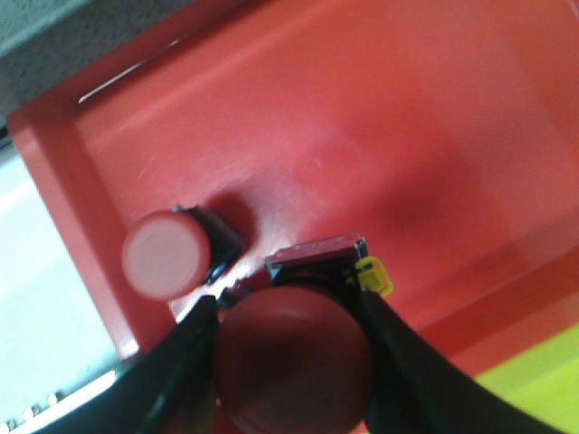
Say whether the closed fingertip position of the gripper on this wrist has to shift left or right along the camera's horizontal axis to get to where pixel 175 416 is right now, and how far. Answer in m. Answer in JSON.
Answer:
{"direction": "left", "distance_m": 0.020}

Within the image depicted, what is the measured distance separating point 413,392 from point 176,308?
0.689 feet

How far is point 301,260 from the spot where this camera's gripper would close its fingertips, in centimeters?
2.2

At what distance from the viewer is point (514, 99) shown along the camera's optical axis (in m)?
0.245

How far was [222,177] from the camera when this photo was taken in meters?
0.262

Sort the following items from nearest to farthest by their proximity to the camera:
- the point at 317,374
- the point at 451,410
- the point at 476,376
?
the point at 451,410, the point at 317,374, the point at 476,376

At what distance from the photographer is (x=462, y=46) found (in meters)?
0.249

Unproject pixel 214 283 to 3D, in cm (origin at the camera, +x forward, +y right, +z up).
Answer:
(26.1, -4.2, -4.5)

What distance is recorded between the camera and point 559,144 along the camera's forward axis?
242 mm

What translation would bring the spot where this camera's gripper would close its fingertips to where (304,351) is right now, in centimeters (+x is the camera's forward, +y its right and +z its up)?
(-2.8, 0.1, 0.3)

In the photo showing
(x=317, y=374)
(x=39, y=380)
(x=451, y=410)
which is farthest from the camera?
(x=39, y=380)

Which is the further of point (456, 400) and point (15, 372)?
point (15, 372)

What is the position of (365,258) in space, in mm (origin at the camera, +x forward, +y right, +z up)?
(153, 27, -18)

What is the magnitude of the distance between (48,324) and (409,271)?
21.7cm

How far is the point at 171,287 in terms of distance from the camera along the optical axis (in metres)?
0.188

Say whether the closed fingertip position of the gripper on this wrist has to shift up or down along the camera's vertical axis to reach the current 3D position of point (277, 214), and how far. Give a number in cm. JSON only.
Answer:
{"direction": "up", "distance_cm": 2.7}

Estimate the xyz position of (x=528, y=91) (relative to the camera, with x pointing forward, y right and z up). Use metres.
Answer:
(0.244, 0.132, 0.062)

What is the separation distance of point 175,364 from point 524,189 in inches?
8.82

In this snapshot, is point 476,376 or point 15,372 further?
point 15,372

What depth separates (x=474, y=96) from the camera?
0.812 feet

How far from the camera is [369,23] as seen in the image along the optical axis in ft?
0.835

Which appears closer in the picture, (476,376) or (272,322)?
(272,322)

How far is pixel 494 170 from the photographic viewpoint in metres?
0.245

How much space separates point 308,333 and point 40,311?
0.802 ft

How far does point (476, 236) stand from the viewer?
246 mm

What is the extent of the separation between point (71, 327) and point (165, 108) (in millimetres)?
144

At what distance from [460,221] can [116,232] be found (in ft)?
0.638
